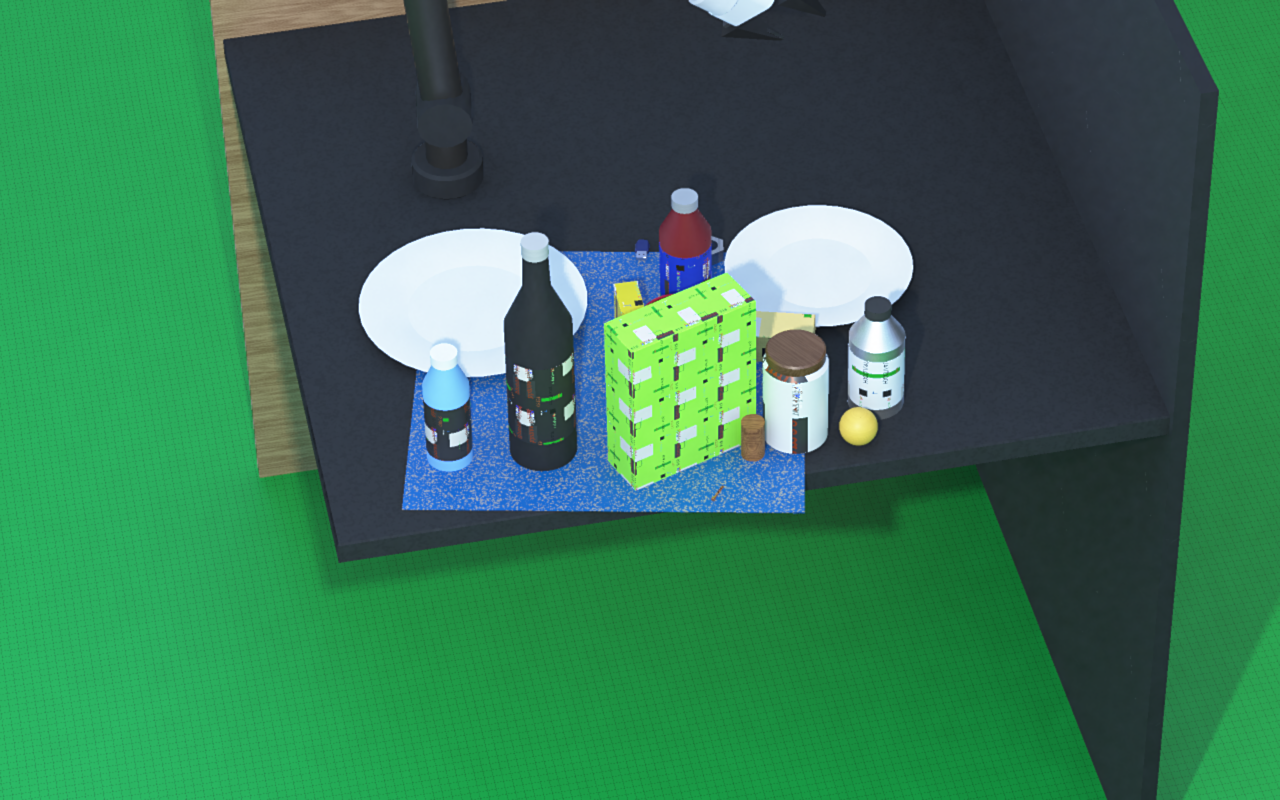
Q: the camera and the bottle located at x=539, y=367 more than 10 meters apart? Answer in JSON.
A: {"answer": false}
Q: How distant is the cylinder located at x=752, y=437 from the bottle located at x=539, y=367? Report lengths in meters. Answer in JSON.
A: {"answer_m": 0.26}
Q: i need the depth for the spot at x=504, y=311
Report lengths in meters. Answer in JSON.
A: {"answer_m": 5.07}
